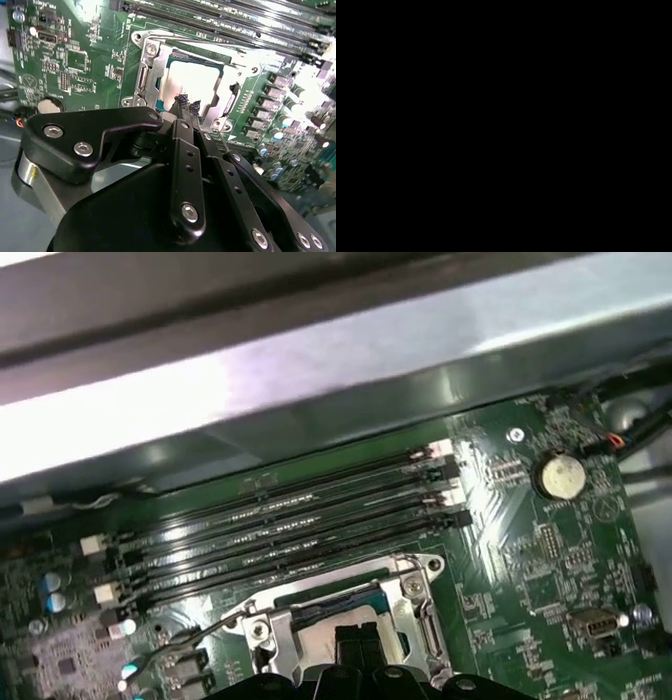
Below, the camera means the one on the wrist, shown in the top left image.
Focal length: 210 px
Depth of the cpu located at (195, 78) from the viewer?
=> 16.0 centimetres
Depth of the spot at (40, 11) from the viewer?
=> 14.9 centimetres
Depth of the cover located at (158, 68) from the viewer?
=> 16.0 centimetres
Depth of the spot at (81, 19) from the viewer?
=> 15.1 centimetres
